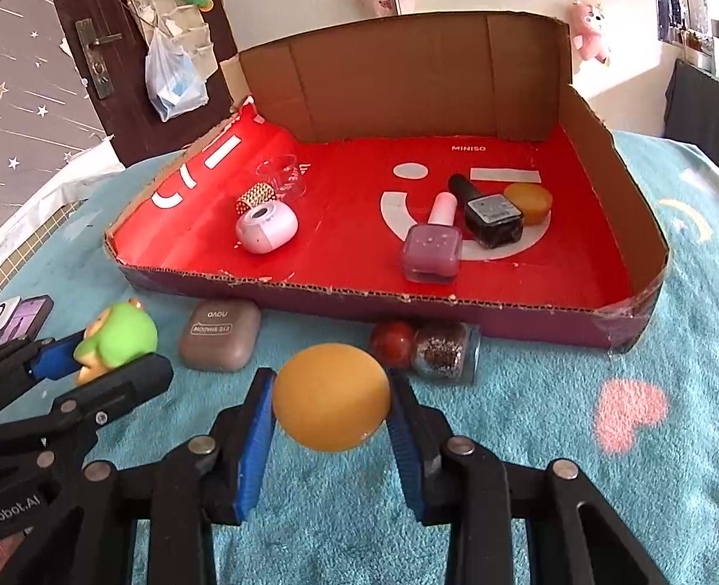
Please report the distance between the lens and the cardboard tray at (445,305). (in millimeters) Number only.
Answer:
157
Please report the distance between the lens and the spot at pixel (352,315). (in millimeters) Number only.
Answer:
199
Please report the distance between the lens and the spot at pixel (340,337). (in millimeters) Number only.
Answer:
204
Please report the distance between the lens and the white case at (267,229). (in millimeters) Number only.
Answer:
250
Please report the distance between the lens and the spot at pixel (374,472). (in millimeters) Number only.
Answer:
148
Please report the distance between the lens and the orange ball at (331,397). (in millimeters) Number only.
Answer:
105
